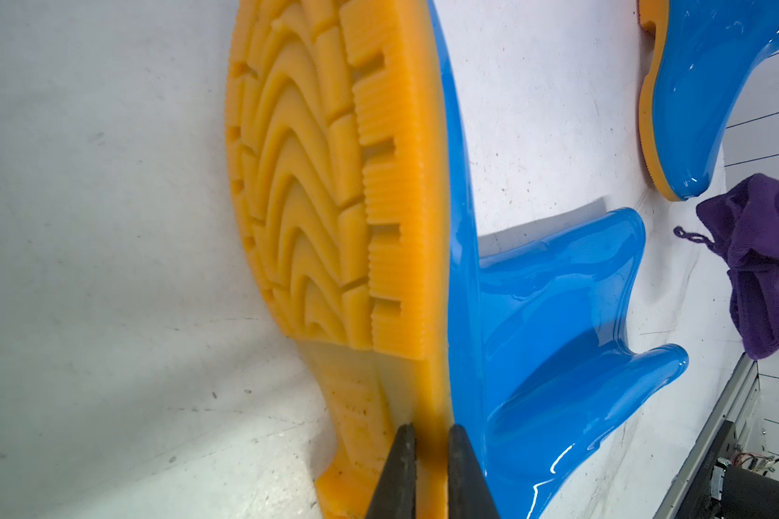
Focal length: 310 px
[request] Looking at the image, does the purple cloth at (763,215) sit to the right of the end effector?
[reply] yes
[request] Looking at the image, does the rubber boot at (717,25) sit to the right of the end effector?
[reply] yes
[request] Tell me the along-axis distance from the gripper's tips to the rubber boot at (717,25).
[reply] 0.270 m
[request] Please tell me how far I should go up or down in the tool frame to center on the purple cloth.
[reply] up 0.003 m
